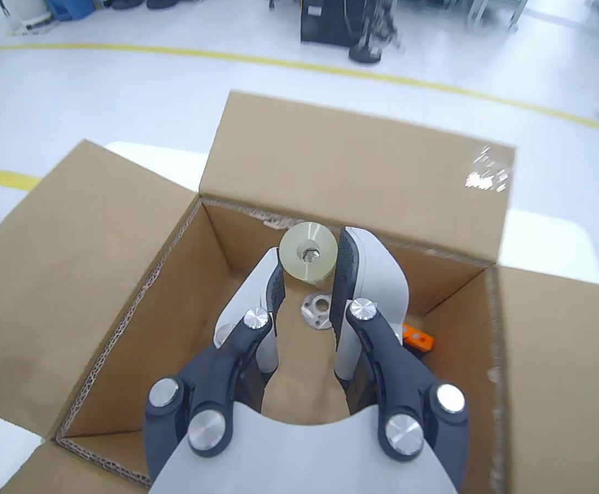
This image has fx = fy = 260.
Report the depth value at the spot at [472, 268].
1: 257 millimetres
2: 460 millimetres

1

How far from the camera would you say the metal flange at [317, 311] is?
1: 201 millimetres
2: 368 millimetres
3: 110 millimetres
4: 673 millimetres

2

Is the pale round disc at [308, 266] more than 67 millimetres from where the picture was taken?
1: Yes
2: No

1

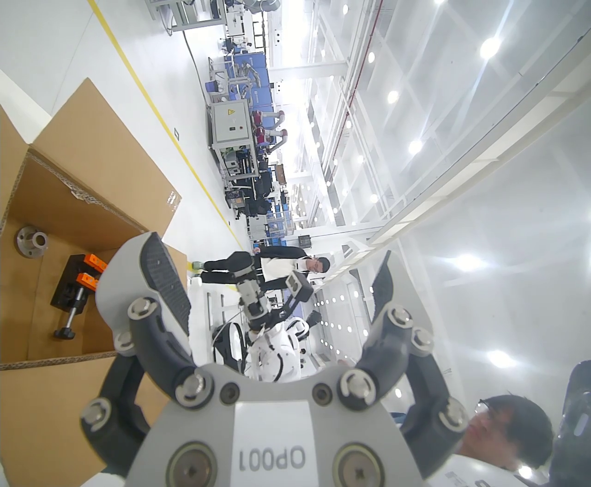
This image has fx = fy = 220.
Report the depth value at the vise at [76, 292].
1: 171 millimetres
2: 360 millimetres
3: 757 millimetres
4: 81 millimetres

2

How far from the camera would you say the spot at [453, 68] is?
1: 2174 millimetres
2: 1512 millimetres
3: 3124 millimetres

3

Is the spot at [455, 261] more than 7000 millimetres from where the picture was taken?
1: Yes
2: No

2

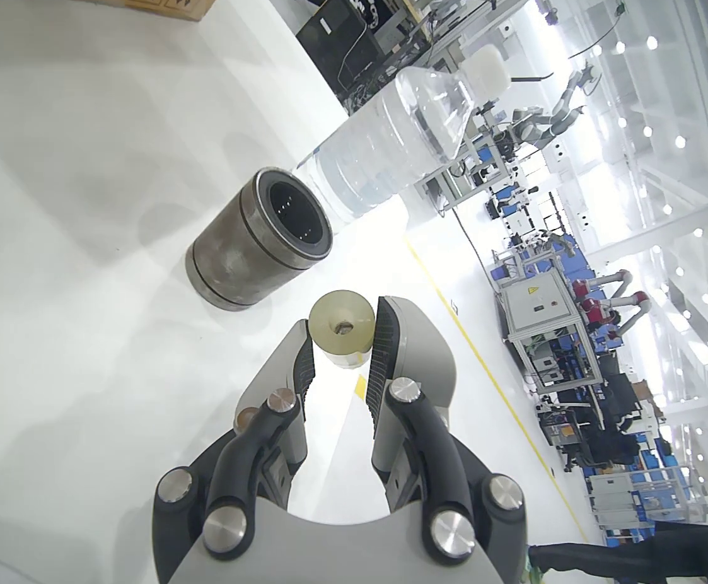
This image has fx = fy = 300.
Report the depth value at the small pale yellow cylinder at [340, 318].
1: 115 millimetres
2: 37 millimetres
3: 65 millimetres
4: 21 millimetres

1

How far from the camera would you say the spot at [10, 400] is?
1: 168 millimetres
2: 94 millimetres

2

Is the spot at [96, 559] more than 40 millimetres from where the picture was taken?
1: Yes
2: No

1

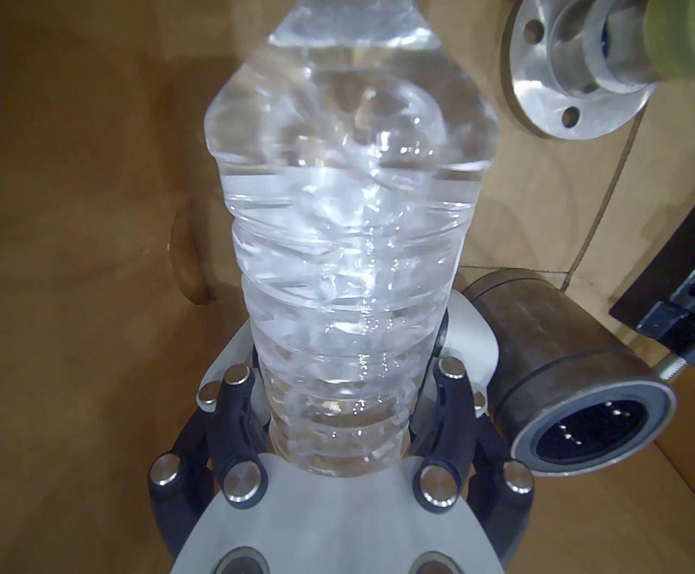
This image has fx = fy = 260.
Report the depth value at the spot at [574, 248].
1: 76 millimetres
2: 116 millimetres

2

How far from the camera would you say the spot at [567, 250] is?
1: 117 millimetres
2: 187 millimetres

1

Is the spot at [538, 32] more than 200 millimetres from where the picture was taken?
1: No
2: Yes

1

